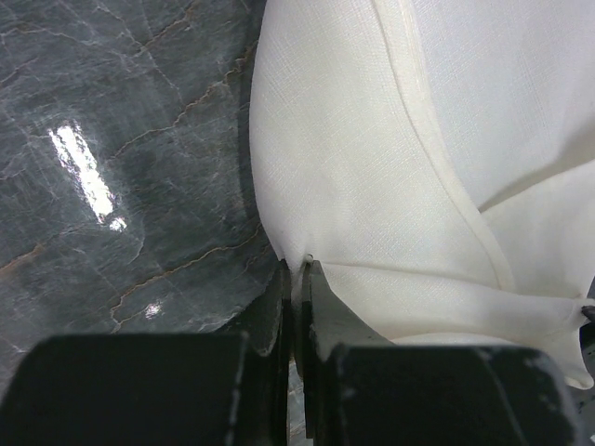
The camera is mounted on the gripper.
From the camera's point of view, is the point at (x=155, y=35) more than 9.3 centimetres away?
yes
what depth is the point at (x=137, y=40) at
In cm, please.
about 11.7 centimetres
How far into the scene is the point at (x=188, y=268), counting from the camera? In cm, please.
about 14.7 centimetres
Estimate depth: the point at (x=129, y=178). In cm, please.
about 12.9 centimetres
